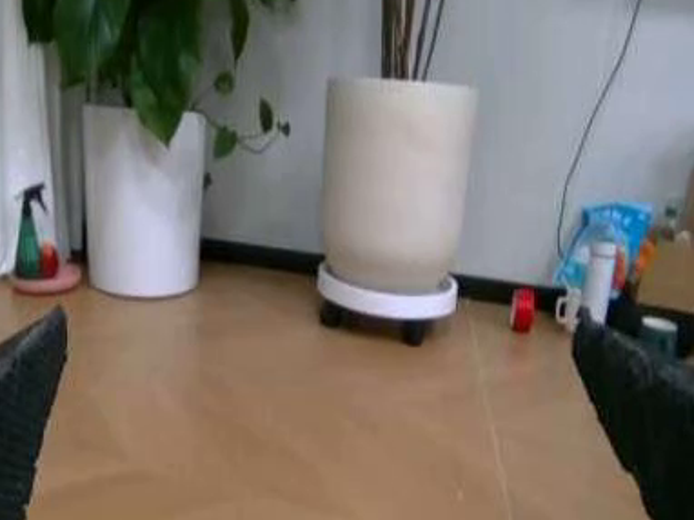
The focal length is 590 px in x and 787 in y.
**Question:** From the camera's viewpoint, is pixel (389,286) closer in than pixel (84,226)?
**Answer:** Yep.

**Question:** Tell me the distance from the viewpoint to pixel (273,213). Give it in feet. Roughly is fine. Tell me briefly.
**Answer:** From the lens, pixel (273,213) is about 7 feet away.

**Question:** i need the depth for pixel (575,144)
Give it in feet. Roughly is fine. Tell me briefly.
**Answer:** The distance from the camera to pixel (575,144) is 7 feet.

